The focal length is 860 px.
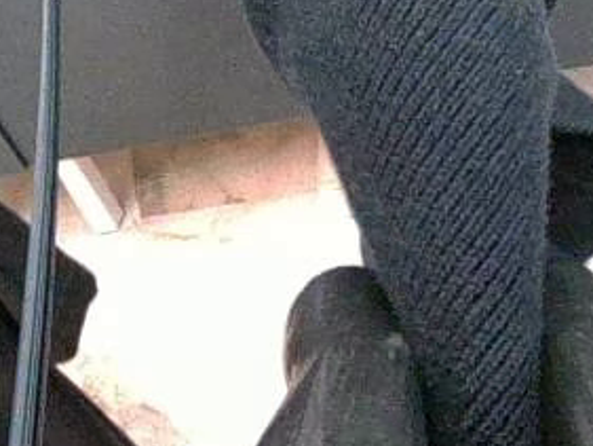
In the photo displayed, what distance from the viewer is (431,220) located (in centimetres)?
7.2

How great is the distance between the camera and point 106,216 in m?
1.281

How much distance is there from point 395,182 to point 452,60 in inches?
0.46

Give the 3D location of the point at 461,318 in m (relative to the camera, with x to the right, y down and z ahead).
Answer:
(0.014, 0.008, 0.071)

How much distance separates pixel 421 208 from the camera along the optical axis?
0.073 metres

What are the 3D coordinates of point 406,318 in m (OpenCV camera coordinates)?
(0.009, 0.008, 0.073)

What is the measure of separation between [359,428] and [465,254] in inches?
0.73

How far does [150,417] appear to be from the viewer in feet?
3.446

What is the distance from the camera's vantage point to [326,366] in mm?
68

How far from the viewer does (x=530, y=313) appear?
0.236 ft

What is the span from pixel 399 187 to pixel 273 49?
0.023 metres

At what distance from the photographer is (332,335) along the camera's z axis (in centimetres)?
7.2

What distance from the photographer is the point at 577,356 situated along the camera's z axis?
0.068 m

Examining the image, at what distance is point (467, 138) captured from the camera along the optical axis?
0.073 m

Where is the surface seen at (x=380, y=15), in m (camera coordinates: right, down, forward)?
(0.008, -0.018, 0.077)
